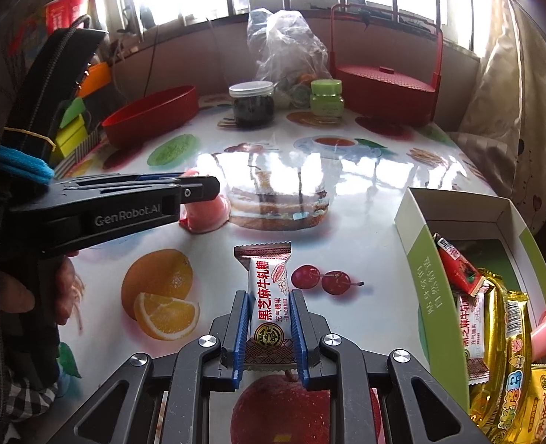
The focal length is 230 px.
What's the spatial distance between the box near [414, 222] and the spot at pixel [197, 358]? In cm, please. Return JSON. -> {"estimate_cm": 15.3}
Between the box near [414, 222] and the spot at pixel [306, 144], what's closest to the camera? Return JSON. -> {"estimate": "box near [414, 222]"}
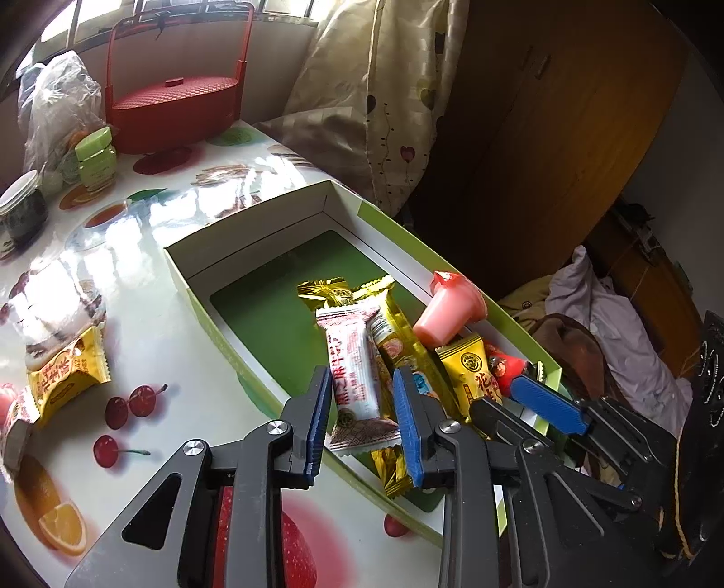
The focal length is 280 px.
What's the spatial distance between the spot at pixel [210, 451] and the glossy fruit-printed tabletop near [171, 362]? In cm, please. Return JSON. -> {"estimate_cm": 9.4}
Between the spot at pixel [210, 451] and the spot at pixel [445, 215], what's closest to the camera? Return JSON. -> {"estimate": "spot at pixel [210, 451]"}
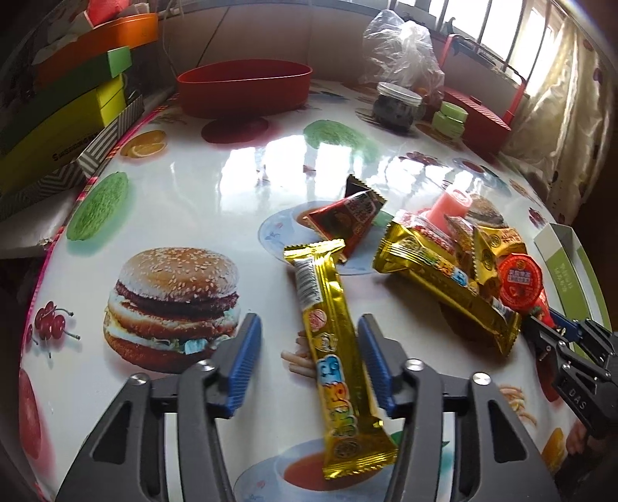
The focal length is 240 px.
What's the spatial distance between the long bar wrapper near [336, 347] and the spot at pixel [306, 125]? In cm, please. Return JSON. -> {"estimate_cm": 26.2}
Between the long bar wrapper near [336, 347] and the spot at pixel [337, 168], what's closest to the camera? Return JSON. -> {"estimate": "long bar wrapper near [336, 347]"}
